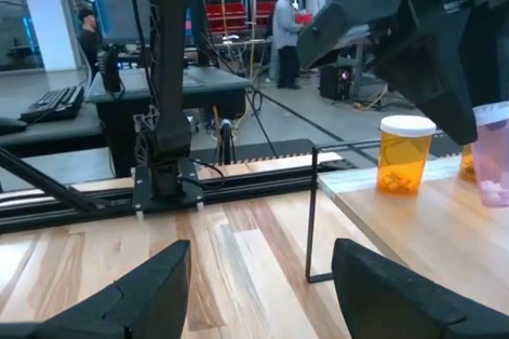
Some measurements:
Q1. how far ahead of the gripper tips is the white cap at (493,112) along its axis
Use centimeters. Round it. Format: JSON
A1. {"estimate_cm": 11}

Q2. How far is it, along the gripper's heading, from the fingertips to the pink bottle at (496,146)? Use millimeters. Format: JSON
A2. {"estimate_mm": 110}

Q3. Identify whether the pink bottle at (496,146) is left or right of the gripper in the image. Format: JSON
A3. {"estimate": "right"}

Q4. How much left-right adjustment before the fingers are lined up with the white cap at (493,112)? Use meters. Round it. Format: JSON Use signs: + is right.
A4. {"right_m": 0.14}

